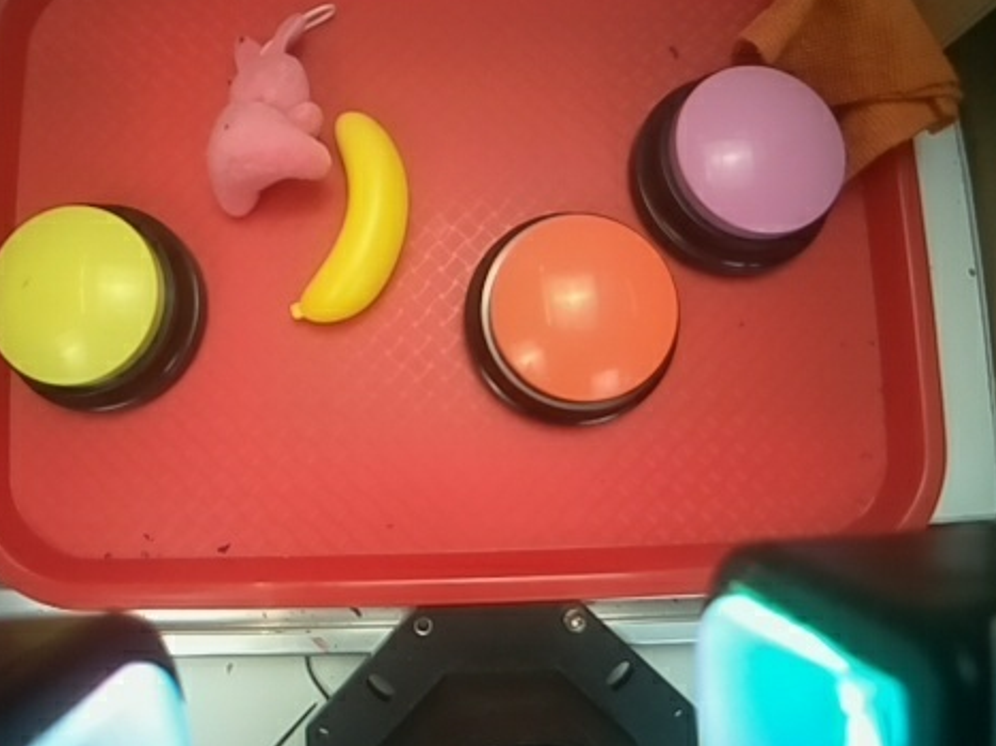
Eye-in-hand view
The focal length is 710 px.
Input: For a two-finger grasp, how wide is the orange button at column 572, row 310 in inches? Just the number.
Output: 3.2
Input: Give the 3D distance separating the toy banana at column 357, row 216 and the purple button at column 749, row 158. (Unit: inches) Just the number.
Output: 6.1
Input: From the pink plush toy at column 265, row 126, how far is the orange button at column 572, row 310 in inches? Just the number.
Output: 5.4
